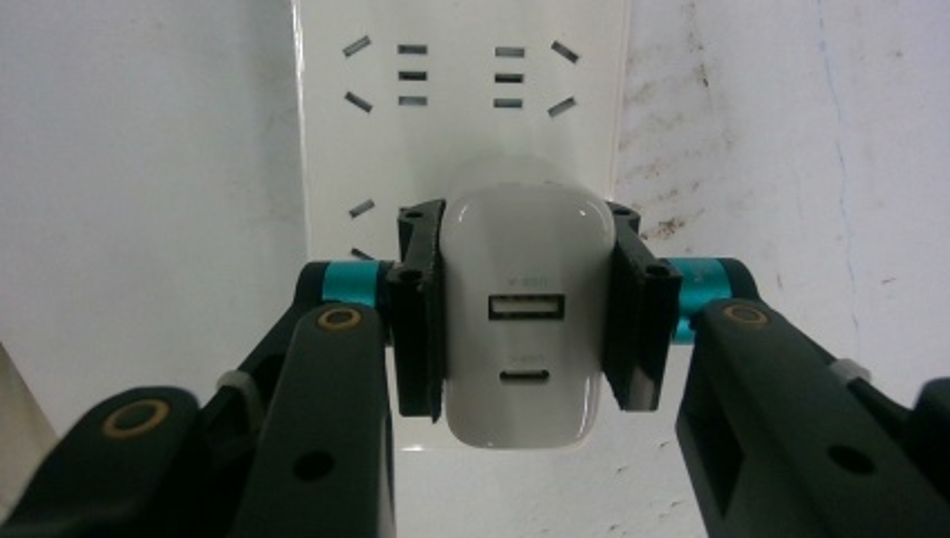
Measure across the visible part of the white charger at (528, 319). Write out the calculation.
Physical size ≈ 5.5 cm
Edge pixels: (528, 184), (528, 447)
Size in pixels = 447 − 184 = 263 px
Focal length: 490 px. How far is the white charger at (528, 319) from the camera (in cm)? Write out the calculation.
Distance = focal length × physical size ÷ size in pixels = 490 × 5.5 ÷ 263 = 10.2 cm
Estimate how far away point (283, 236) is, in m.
0.168
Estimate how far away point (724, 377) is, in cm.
6.6
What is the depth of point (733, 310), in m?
0.076
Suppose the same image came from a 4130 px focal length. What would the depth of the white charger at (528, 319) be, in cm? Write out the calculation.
Distance = focal length × physical size ÷ size in pixels = 4130 × 5.5 ÷ 263 = 86.4 cm
